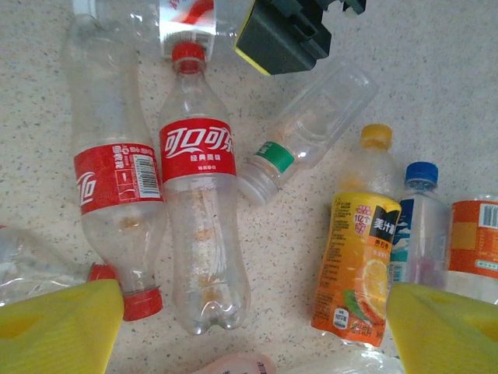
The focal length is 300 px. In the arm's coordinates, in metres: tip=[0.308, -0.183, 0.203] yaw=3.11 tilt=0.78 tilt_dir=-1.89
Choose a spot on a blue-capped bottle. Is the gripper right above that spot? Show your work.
Blue-capped bottle: at (419, 243)
Going straight down, the gripper lands at: (201, 281)
Error right in the picture ~ 0.191 m
Error up in the picture ~ 0.033 m
Picture right, in the arm's axes = (cos(yaw), sin(yaw)) = (cos(3.11), sin(3.11)) = (-1.000, 0.032)
Picture up, in the arm's axes = (-sin(yaw), cos(yaw)) = (-0.032, -1.000)
Move = error right * picture right + error up * picture up = 0.191 * (-1.000, 0.032) + 0.033 * (-0.032, -1.000) = (-0.192, -0.027) m
Target = tip + move = (0.308, -0.183) + (-0.192, -0.027) = (0.116, -0.210) m
Length of the move = sqrt((-0.192)**2 + (-0.027)**2) = 0.194 m
Lined up (within 0.02 m)? 0.194 >= 0.02, so no
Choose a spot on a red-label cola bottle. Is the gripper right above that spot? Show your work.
Red-label cola bottle: at (212, 290)
Going straight down, the gripper lands at: (201, 281)
Error right in the picture ~ 0.008 m
Error up in the picture ~ -0.006 m
Picture right, in the arm's axes = (cos(yaw), sin(yaw)) = (cos(3.11), sin(3.11)) = (-1.000, 0.032)
Picture up, in the arm's axes = (-sin(yaw), cos(yaw)) = (-0.032, -1.000)
Move = error right * picture right + error up * picture up = 0.008 * (-1.000, 0.032) + (-0.006) * (-0.032, -1.000) = (-0.008, 0.006) m
Target = tip + move = (0.308, -0.183) + (-0.008, 0.006) = (0.300, -0.177) m
Length of the move = sqrt((-0.008)**2 + 0.006**2) = 0.010 m
Lined up (within 0.02 m)? 0.010 < 0.02, so yes
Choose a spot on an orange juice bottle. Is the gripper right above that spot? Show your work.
Orange juice bottle: at (352, 292)
Going straight down, the gripper lands at: (201, 281)
Error right in the picture ~ 0.120 m
Error up in the picture ~ -0.008 m
Picture right, in the arm's axes = (cos(yaw), sin(yaw)) = (cos(3.11), sin(3.11)) = (-1.000, 0.032)
Picture up, in the arm's axes = (-sin(yaw), cos(yaw)) = (-0.032, -1.000)
Move = error right * picture right + error up * picture up = 0.120 * (-1.000, 0.032) + (-0.008) * (-0.032, -1.000) = (-0.120, 0.012) m
Target = tip + move = (0.308, -0.183) + (-0.120, 0.012) = (0.188, -0.171) m
Length of the move = sqrt((-0.120)**2 + 0.012**2) = 0.121 m
Lined up (within 0.02 m)? 0.121 >= 0.02, so no
